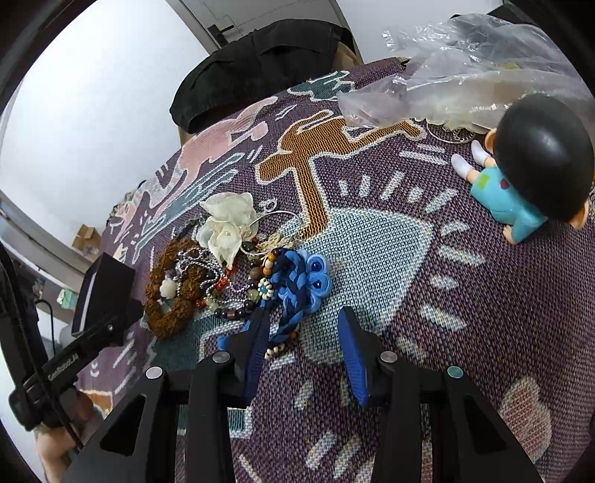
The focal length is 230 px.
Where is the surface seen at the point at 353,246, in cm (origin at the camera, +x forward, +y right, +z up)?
(14.4, 3.4, 0.6)

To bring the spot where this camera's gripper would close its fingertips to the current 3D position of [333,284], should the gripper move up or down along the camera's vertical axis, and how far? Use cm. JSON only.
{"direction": "up", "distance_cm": 1.9}

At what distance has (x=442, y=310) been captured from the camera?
0.335ft

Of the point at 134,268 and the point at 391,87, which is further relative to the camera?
the point at 134,268

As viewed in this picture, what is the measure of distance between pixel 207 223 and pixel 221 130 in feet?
0.780

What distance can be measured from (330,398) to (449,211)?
13.4cm

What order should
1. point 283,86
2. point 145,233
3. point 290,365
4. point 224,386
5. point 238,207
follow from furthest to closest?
1. point 283,86
2. point 145,233
3. point 238,207
4. point 290,365
5. point 224,386

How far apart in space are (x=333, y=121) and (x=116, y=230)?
0.526m

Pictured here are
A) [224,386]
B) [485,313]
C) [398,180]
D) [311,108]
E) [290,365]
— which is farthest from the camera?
[311,108]

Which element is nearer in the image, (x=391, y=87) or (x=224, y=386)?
(x=224, y=386)

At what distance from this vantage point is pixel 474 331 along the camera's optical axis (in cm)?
8.7

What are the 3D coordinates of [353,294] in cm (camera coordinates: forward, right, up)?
(13.0, 3.1, -2.3)

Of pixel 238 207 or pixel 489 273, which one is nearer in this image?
pixel 489 273

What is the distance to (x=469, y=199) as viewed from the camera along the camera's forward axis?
0.399 ft

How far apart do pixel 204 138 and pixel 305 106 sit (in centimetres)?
19.1

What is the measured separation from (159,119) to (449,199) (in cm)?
179.5

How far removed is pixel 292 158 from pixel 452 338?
0.210 meters

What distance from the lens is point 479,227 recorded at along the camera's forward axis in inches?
4.36

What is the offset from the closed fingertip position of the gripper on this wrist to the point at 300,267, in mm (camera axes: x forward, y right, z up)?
(4, -1, 30)

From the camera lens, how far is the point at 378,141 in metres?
0.183

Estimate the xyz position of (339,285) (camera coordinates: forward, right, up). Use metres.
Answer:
(0.136, 0.023, -0.018)

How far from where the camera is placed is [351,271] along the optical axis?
13.7cm

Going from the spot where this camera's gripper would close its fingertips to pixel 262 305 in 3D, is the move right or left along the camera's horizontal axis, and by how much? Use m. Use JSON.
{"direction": "left", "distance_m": 0.026}

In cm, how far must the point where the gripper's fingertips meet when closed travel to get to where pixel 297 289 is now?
1.7

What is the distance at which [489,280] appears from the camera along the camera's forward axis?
95 millimetres

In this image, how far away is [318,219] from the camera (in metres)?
0.167

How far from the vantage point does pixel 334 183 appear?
178 millimetres
